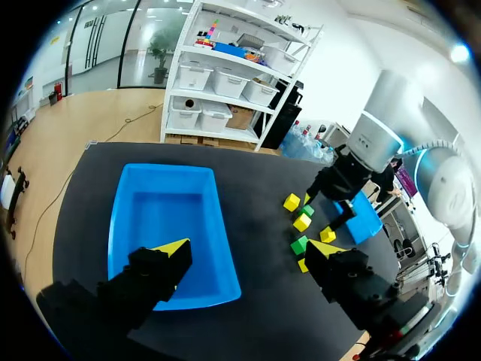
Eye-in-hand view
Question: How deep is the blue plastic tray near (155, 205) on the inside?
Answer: roughly 6.4 centimeters

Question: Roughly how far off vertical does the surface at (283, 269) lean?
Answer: roughly 90°

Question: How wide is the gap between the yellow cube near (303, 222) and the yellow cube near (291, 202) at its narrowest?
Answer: roughly 2.9 centimeters

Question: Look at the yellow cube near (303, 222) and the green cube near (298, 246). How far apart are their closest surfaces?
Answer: roughly 3.6 centimeters

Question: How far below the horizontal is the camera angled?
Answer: roughly 42°

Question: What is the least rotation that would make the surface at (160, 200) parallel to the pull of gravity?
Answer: roughly 89°

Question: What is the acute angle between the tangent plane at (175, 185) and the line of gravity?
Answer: roughly 4°

